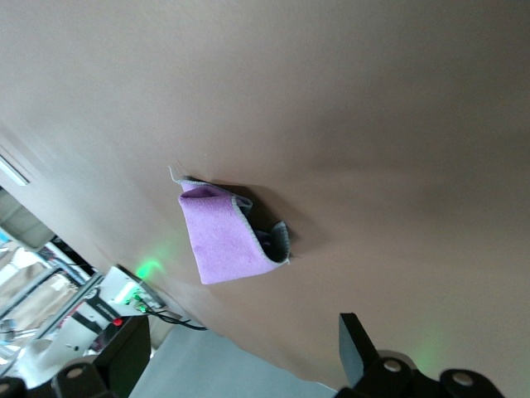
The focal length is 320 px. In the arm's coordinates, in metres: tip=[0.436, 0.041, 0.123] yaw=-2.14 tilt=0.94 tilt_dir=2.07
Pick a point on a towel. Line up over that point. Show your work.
Towel: pixel (230, 250)
Spot straight below the gripper: (347, 165)
Gap right in the picture: about -0.082 m
Gap up in the picture: about -0.128 m
Picture right, in the arm's axes = (cos(yaw), sin(yaw)) = (cos(-2.14), sin(-2.14)) = (-0.539, -0.842)
Picture up, in the arm's axes = (-sin(yaw), cos(yaw)) = (0.842, -0.539)
Move = gap right * picture right + gap up * picture up = -0.082 * (-0.539, -0.842) + (-0.128) * (0.842, -0.539) = (-0.064, 0.138) m
Target = tip + move = (0.436, 0.041) + (-0.064, 0.138) = (0.372, 0.179) m
Length of the move = sqrt((-0.064)^2 + 0.138^2) = 0.152 m
Already lined up (within 0.02 m)? 0.152 >= 0.02, so no
